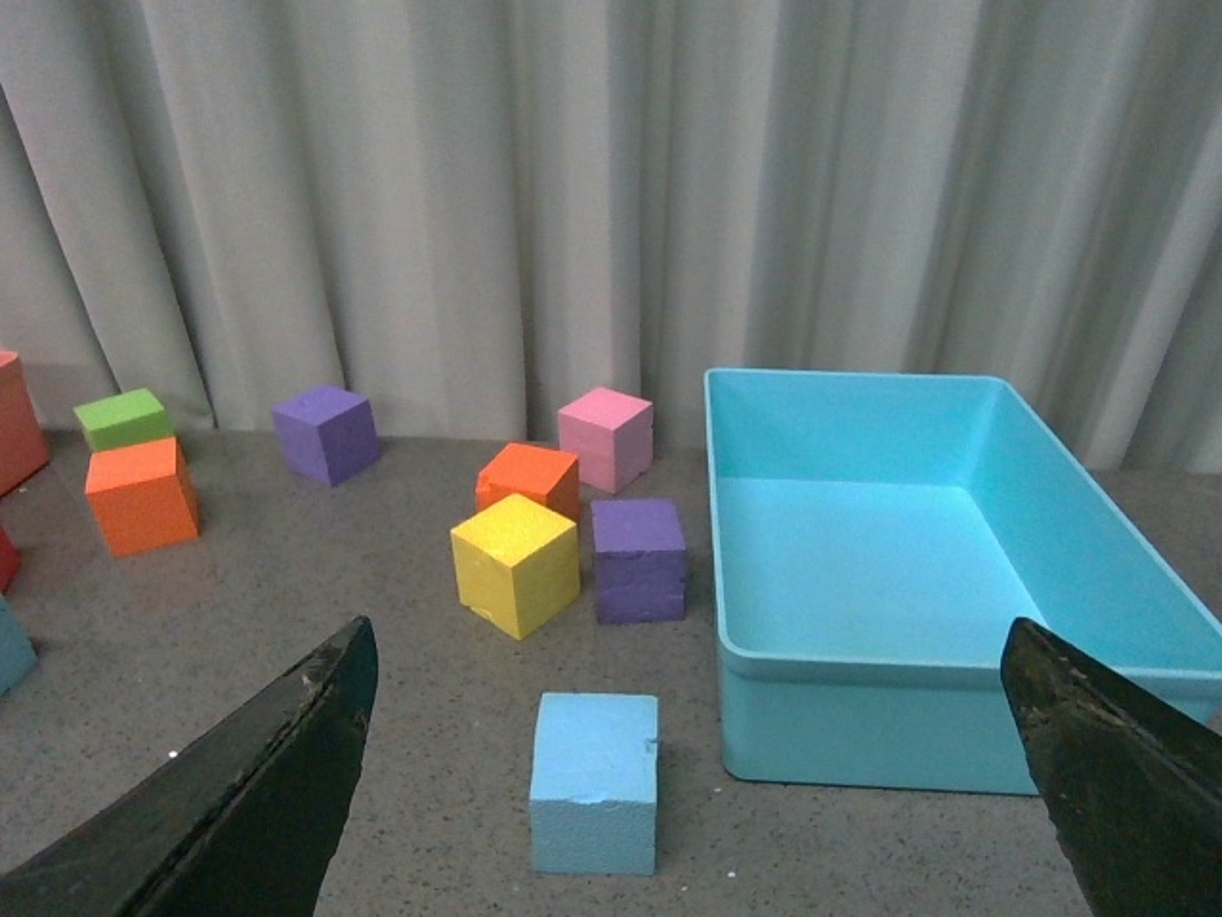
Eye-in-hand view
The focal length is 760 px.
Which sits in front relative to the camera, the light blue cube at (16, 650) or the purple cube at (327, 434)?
That's the light blue cube.
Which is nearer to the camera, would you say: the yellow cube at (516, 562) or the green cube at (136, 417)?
The yellow cube is closest.
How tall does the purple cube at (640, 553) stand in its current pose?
It stands 6.3 cm high.
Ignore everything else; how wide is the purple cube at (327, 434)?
About 8.9 cm, judging by the image.
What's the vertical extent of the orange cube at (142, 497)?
I'd say 6.1 cm.
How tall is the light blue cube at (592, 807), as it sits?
It stands 5.5 cm high.
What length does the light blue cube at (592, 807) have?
8.0 cm or so.
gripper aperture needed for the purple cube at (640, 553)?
It's about 5.8 cm across.
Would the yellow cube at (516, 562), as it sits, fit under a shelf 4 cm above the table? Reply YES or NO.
NO
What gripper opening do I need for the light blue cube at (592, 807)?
Probably around 5.5 cm.
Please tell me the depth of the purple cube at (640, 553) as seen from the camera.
I'd say 47.3 cm.
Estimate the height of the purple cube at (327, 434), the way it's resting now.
Its top is 6.0 cm up.
